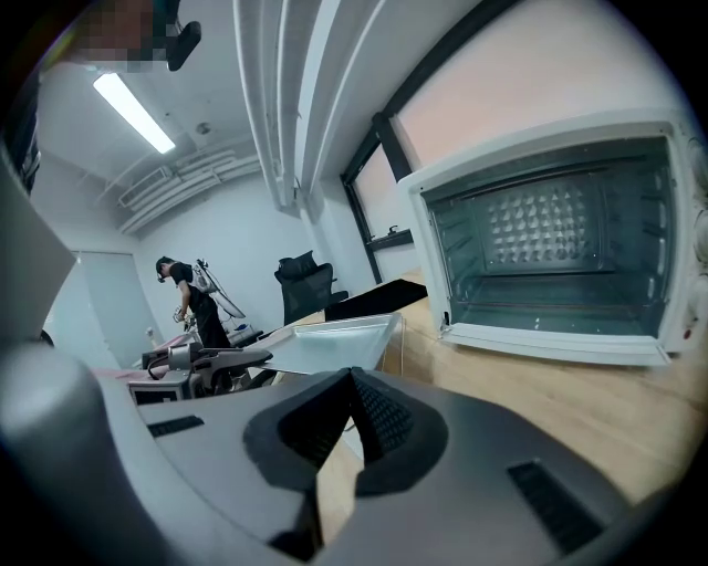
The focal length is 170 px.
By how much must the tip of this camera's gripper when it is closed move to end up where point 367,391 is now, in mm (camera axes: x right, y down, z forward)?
(15, 5, -24)

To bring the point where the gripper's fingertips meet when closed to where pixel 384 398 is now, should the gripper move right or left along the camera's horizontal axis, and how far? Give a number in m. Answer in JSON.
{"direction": "right", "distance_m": 0.022}

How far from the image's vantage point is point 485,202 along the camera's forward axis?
30.0cm

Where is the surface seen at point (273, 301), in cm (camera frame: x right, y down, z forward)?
(-125.1, 22.4, 249.8)

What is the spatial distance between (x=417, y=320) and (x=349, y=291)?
6.010 ft

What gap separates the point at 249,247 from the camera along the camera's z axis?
2289mm

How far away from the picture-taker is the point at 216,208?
6.680 ft

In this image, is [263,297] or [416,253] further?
[263,297]

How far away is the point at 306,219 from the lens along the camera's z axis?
2.221 m

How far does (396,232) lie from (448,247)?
1202mm

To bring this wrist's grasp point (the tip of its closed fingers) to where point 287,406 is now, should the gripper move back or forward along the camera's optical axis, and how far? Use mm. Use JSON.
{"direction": "back", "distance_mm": 47}

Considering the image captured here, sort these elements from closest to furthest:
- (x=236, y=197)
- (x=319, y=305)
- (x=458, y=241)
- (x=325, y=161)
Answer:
(x=458, y=241) < (x=319, y=305) < (x=325, y=161) < (x=236, y=197)

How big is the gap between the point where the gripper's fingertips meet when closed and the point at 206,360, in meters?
0.193

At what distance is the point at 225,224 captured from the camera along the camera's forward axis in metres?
2.125

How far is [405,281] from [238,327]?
8.054ft

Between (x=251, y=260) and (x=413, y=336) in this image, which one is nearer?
(x=413, y=336)

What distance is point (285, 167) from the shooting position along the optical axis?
141.4 centimetres

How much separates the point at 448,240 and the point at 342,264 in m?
1.837

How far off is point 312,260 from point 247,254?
1.734 meters

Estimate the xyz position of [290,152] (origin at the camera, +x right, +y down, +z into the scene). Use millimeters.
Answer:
(-557, -1208, 1202)

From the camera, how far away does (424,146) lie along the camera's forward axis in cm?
75.6

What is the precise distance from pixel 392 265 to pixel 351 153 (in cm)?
112.5

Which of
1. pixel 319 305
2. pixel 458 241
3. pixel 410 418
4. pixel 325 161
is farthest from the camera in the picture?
pixel 325 161

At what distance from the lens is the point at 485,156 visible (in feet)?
0.385

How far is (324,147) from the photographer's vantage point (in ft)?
3.855

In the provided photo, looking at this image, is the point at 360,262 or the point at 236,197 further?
the point at 236,197

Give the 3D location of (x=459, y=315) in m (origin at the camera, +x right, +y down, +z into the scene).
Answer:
(0.182, 0.049, 0.254)
